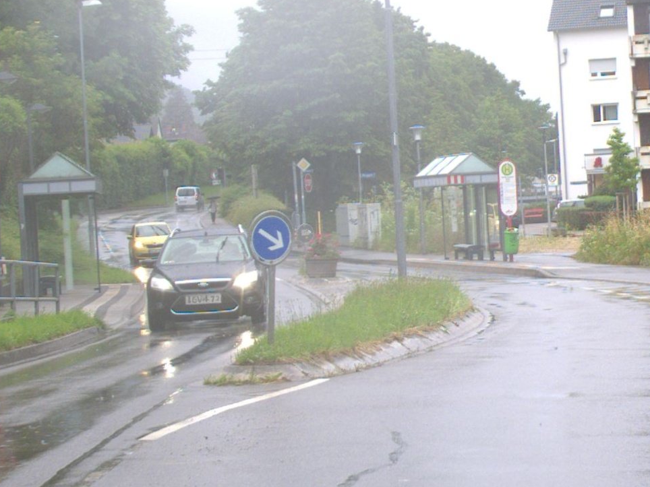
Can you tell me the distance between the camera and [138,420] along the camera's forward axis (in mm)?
18058

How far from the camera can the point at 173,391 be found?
21.5 m

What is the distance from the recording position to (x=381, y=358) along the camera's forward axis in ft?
75.6

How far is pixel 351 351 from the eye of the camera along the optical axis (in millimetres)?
22049

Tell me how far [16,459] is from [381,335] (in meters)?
21.2

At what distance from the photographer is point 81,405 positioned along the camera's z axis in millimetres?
21333

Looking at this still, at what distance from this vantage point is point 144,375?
21.3 meters

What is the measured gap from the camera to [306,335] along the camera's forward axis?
2233 cm

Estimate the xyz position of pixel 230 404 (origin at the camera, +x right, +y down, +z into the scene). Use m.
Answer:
(-0.77, 1.31, 18.99)

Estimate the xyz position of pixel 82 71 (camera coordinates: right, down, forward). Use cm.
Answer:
(-817, -578, 7834)

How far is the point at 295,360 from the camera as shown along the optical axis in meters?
21.1

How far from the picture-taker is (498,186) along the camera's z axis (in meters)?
70.1

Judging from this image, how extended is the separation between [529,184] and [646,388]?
149 ft

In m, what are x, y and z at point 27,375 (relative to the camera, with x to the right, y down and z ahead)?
(-3.58, 1.58, 28.06)
